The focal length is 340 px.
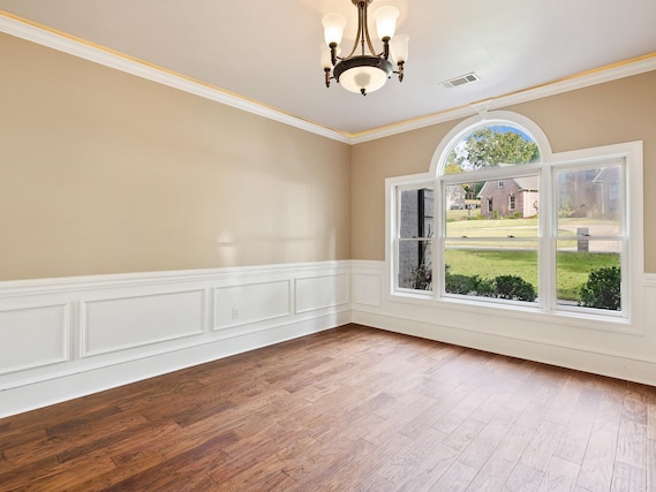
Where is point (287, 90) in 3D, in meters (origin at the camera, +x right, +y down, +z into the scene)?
(-0.43, -1.65, 3.65)

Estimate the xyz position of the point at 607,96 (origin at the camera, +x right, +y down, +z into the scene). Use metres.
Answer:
(2.62, -1.41, 3.19)

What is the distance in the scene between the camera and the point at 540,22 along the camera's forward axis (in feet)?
8.14

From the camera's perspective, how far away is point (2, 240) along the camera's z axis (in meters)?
2.49

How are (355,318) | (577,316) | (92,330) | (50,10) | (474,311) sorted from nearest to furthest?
(50,10) → (92,330) → (577,316) → (474,311) → (355,318)

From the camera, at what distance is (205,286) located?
3.59m

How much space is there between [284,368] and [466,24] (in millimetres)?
3334

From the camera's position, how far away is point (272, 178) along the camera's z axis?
13.9 ft

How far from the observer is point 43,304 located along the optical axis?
265 cm

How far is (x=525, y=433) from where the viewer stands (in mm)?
2266

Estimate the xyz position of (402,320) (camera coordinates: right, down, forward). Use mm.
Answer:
(1020, 1018, 4664)

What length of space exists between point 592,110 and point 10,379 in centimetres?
540

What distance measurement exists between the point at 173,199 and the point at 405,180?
9.53 ft

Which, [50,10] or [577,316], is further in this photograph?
[577,316]

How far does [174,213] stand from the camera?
337 cm

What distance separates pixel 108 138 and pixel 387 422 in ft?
10.5

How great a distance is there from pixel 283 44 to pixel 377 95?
130 centimetres

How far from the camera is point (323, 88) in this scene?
357 cm

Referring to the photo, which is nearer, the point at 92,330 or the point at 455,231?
the point at 92,330

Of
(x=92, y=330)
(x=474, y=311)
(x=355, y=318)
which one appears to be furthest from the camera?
(x=355, y=318)

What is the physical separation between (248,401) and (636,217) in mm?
3726

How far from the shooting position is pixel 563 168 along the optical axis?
3.53 meters
